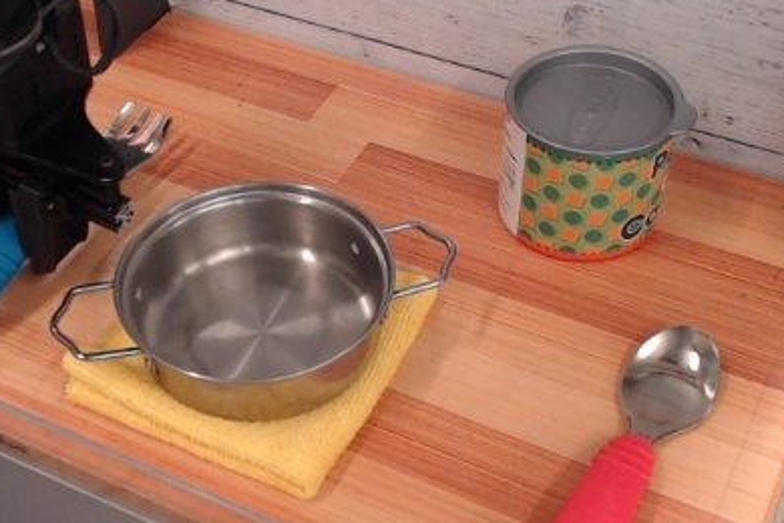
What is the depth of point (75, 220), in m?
0.478
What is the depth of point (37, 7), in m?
0.410
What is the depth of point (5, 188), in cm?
48.0
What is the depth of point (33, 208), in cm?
44.2
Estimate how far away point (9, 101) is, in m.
0.414
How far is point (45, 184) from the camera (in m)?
0.439
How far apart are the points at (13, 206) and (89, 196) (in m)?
0.064
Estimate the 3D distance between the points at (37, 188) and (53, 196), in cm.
0.6
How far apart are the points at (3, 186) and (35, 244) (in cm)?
3.3
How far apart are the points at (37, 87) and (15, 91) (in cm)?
1.2
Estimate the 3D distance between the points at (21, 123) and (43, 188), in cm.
2.5
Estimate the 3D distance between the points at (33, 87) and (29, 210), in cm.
4.7
